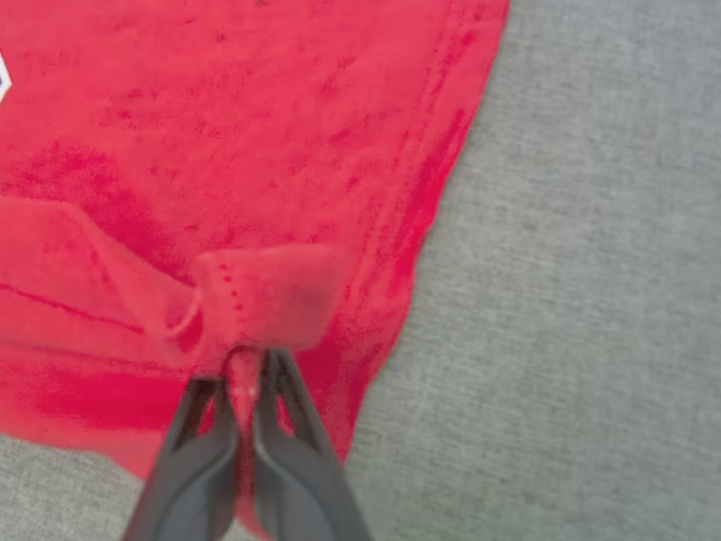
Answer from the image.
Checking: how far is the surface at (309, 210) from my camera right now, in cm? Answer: 16.8
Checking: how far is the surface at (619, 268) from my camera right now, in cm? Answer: 17.3
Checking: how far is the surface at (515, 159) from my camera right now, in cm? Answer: 18.3
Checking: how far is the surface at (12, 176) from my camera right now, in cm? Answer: 16.8
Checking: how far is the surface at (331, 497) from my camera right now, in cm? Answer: 7.2
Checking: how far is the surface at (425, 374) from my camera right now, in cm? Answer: 15.7
